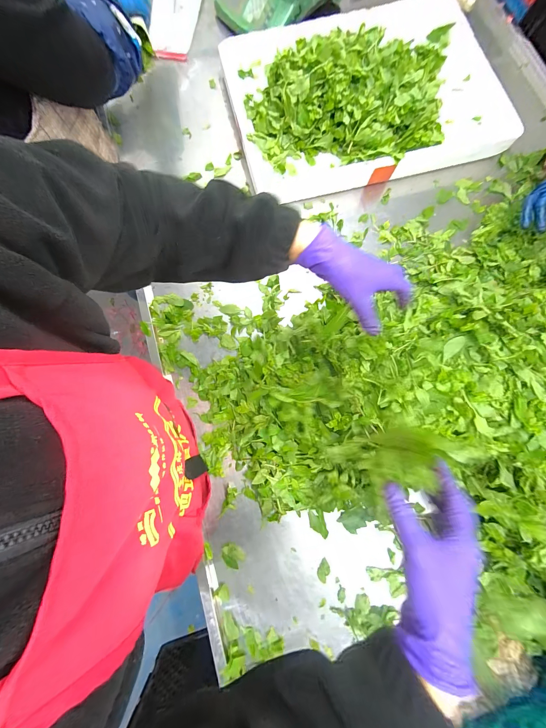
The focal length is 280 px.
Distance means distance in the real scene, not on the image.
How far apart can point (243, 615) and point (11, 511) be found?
0.512m

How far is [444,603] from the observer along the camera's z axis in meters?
0.248

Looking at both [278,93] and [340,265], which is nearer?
[340,265]

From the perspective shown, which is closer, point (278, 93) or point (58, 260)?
point (58, 260)

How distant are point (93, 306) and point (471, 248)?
28.50 inches

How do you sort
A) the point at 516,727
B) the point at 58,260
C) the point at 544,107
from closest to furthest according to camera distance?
the point at 58,260, the point at 516,727, the point at 544,107

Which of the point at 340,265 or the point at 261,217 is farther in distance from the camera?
the point at 340,265

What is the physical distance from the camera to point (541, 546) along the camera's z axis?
0.436m

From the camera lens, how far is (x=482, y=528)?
19.53 inches

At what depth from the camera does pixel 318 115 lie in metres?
0.576

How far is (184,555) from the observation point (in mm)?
405

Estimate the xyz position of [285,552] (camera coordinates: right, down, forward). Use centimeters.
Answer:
(1.9, 33.2, 51.6)

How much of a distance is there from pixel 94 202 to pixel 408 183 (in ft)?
2.334

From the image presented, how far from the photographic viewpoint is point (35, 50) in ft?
1.024

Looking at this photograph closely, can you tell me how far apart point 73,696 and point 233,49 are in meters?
1.065

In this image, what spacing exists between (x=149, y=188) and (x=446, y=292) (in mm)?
543

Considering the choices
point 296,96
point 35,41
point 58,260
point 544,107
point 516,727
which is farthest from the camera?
point 544,107

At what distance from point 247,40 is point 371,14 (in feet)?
1.005

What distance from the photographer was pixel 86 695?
0.528ft

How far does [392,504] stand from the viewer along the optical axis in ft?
1.012

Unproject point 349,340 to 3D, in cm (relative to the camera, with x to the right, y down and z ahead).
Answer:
(13.2, -4.5, 49.7)

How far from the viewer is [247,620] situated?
499 millimetres

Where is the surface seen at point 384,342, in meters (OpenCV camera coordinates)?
(0.192, -0.041, 0.497)
